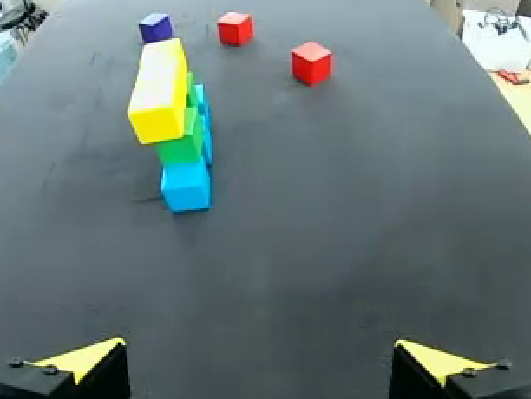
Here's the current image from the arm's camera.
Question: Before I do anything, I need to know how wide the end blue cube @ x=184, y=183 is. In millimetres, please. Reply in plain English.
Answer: For the end blue cube @ x=184, y=183, the width is 36 millimetres.

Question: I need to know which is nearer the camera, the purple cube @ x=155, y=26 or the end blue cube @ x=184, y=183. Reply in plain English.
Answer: Out of the purple cube @ x=155, y=26 and the end blue cube @ x=184, y=183, closest to the camera is the end blue cube.

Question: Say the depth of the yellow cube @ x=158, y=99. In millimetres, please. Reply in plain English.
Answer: Relative to the camera, the yellow cube @ x=158, y=99 sits at a depth of 227 millimetres.

